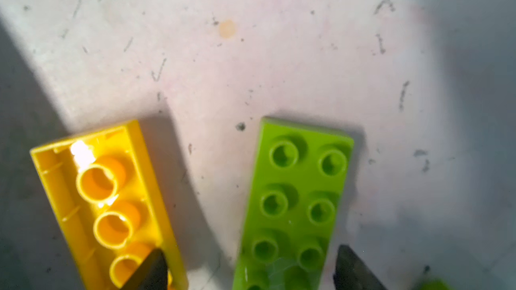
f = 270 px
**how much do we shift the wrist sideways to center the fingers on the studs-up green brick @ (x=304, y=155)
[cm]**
Probably 2.1 cm right.

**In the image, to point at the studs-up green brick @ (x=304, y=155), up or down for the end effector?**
Go up to aim at the studs-up green brick @ (x=304, y=155).

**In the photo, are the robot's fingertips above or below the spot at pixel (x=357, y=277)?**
In the photo, the robot's fingertips are above the spot at pixel (x=357, y=277).

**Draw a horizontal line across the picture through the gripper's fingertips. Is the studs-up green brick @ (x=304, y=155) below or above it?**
In the picture, the studs-up green brick @ (x=304, y=155) is above the gripper's fingertips.

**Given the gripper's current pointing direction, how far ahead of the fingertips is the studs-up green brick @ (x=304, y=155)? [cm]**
1.2 cm in the pointing direction.

